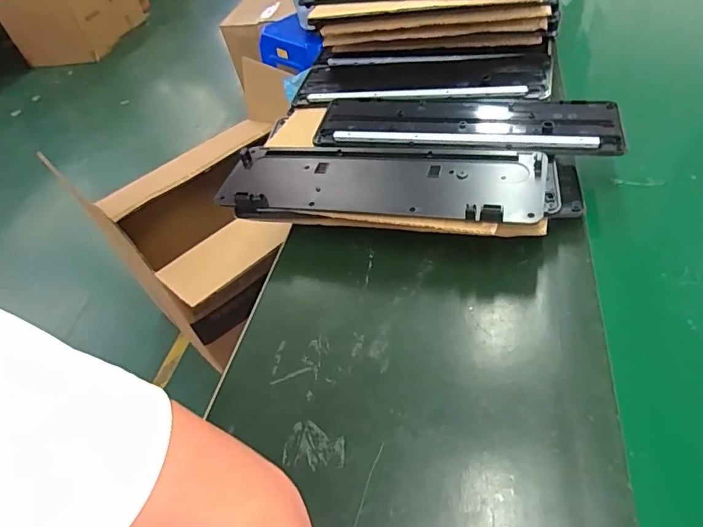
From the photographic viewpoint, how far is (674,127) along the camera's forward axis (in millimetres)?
1908

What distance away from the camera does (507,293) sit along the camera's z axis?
0.45 m

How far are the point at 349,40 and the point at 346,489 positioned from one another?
60.4 cm

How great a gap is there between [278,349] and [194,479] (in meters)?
0.19

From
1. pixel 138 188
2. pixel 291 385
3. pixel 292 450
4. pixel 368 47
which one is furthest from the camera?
pixel 138 188

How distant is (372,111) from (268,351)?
33.5cm

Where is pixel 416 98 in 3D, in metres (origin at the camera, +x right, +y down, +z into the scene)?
(0.086, -0.218, 0.614)

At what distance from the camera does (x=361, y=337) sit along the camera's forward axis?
0.44m

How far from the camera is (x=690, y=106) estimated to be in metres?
1.84

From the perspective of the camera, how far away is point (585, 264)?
0.45m

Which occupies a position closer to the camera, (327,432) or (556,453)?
(556,453)

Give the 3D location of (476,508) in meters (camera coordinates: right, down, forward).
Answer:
(0.088, 0.172, 0.322)

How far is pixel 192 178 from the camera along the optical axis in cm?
119.4

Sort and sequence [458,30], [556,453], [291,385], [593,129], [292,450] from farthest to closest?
[458,30]
[593,129]
[291,385]
[292,450]
[556,453]

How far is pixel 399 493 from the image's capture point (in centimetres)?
33.9

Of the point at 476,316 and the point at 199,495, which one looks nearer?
the point at 199,495

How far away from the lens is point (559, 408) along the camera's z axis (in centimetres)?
35.7

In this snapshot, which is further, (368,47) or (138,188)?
(138,188)

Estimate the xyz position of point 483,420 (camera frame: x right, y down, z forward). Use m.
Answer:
(0.105, 0.124, 0.363)

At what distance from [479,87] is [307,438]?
0.47 meters

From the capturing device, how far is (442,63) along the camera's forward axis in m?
0.67

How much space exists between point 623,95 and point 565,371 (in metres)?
2.15

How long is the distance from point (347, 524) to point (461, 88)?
1.699 ft
